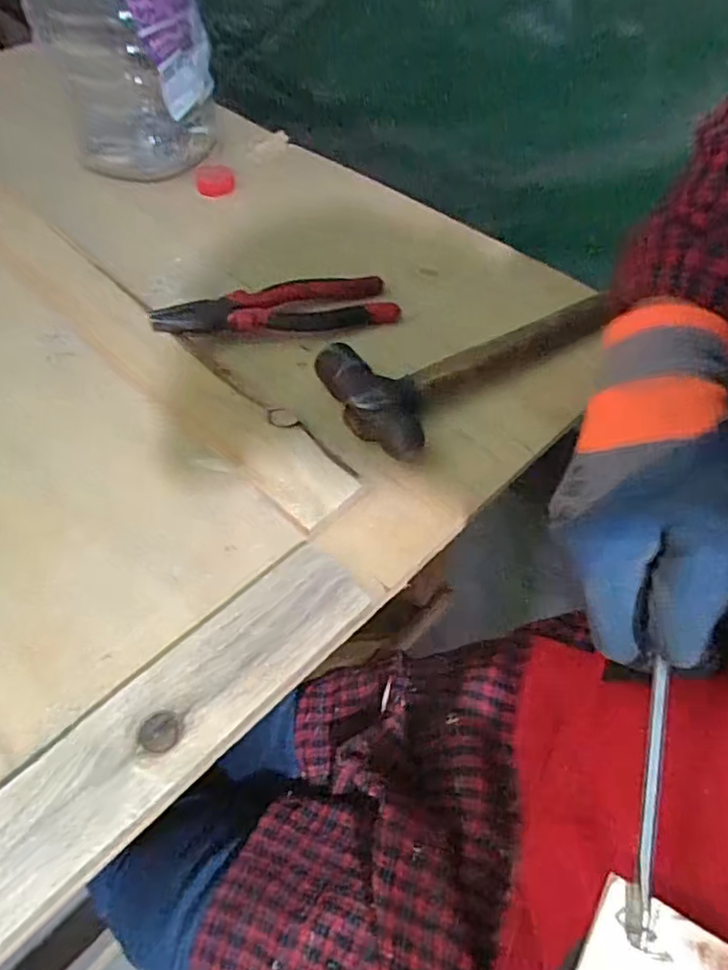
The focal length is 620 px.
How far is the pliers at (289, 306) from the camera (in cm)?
48.9
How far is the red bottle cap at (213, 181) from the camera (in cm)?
60.5
